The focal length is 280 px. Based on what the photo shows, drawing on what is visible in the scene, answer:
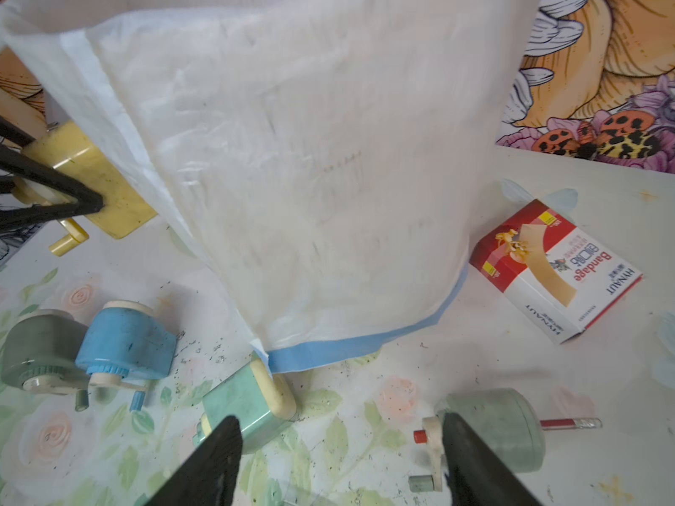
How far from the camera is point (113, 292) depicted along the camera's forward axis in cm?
41.4

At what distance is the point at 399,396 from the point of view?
0.989ft

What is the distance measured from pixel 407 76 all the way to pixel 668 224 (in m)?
0.489

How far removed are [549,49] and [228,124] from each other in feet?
1.498

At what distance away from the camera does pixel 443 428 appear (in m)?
0.091

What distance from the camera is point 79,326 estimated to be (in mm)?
339

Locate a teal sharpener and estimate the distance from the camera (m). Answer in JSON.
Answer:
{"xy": [249, 402], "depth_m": 0.243}

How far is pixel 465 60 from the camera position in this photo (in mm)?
112

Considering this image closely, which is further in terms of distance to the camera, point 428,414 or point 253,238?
point 428,414

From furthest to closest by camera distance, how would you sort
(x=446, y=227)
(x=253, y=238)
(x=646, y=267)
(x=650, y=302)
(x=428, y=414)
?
(x=646, y=267) → (x=650, y=302) → (x=428, y=414) → (x=446, y=227) → (x=253, y=238)

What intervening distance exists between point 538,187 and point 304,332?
417 mm

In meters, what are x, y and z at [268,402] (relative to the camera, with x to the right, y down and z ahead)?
(-0.059, 0.120, 0.241)

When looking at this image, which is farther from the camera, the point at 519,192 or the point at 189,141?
the point at 519,192

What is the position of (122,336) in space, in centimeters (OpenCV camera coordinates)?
(-22.3, 8.1, 29.4)

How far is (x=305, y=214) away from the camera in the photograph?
138mm

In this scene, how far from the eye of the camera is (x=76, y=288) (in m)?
0.425

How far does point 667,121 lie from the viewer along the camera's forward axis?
0.380 meters

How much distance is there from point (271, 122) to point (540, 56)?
17.54 inches
